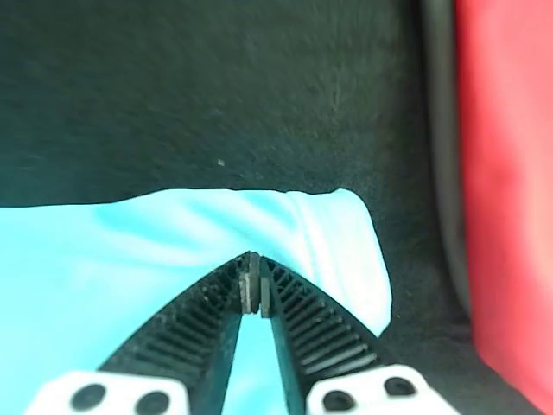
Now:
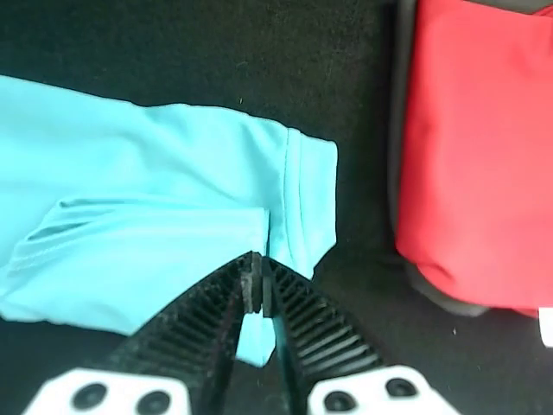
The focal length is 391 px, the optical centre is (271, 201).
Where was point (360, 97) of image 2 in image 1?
[386, 127]
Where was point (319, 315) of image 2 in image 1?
on the gripper
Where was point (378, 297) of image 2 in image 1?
[450, 379]
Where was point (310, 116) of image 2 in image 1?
[320, 165]
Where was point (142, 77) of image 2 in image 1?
[86, 156]
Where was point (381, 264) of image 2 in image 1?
[448, 337]
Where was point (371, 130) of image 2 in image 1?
[409, 169]
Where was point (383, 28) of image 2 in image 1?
[404, 25]
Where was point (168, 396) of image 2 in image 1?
on the gripper
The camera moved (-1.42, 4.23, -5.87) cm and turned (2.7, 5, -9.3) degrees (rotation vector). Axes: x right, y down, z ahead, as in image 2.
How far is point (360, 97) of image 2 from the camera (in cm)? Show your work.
Same point in image 1: (386, 127)
Lens distortion: small
With the camera's turn undone = (386, 127) rotated by (-2.7, -5, 9.3) degrees = (358, 164)
Shift in y = 164 − 97 = 67 px
Pixels from centre = 164 − 201 = -37 px
Depth = (focal length × move down − pixels from centre × move ahead) / shift = (391 × 4.23 − (-37) × (-5.87)) / 67 = (1653.93 − 217.19) / 67 = 1436.74 / 67 = 21.4 cm
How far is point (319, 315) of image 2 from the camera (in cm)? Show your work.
Same point in image 1: it moves with the camera, so can't triangulate
Depth ≈ 10.0 cm
